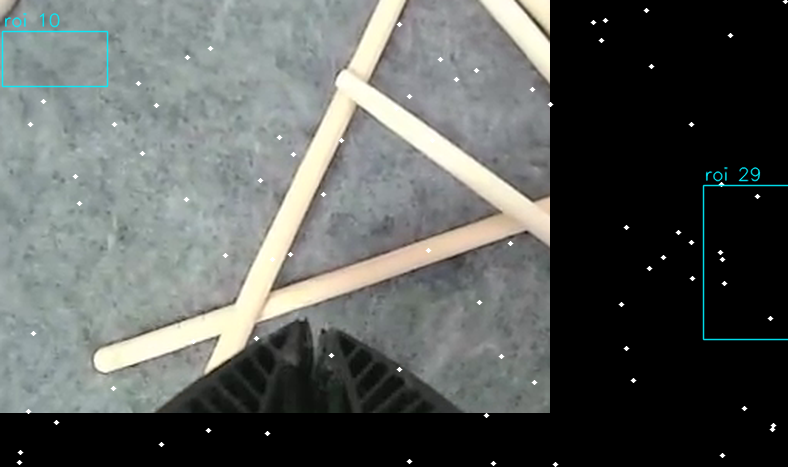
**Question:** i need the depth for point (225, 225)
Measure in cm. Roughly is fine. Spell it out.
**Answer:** Seventeen centimetres.

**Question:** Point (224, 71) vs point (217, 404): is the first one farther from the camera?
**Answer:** Yes.

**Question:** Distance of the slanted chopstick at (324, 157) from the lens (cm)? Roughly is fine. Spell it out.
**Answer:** Sixteen centimetres.

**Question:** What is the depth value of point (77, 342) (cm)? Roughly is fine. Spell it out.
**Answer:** Seventeen centimetres.

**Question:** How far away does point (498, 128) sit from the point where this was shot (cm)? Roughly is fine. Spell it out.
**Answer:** Sixteen centimetres.

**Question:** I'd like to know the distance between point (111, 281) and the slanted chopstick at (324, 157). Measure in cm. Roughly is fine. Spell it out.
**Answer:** Six centimetres.

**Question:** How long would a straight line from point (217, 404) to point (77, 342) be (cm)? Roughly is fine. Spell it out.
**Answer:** Seven centimetres.

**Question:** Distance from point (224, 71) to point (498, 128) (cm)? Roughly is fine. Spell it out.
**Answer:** Seven centimetres.

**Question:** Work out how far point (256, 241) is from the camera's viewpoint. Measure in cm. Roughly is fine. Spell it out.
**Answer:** Seventeen centimetres.

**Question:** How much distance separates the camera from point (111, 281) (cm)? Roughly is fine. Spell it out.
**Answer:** Seventeen centimetres.

